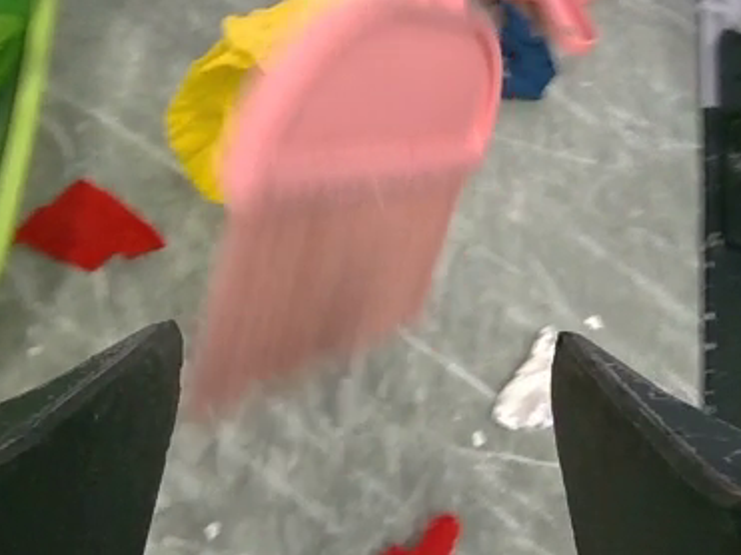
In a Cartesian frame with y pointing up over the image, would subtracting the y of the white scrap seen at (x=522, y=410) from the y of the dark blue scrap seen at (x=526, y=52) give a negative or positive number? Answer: positive
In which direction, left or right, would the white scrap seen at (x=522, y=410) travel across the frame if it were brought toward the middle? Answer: left
